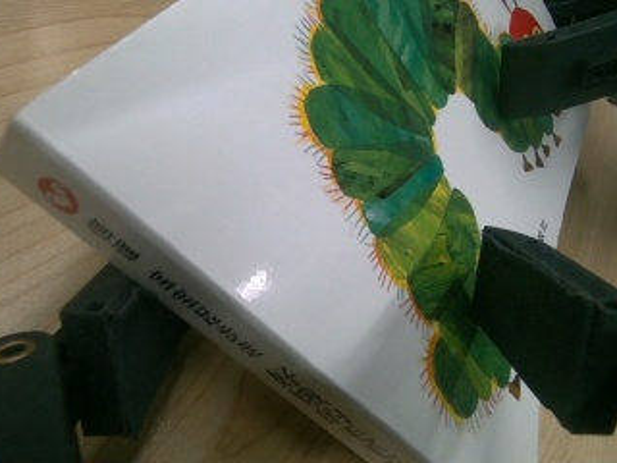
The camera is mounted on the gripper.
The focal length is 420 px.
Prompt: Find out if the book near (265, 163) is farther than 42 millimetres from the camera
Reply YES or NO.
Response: YES.

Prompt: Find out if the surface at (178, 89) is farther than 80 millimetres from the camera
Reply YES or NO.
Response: NO.

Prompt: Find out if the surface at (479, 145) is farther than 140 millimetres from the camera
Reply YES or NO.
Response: NO.

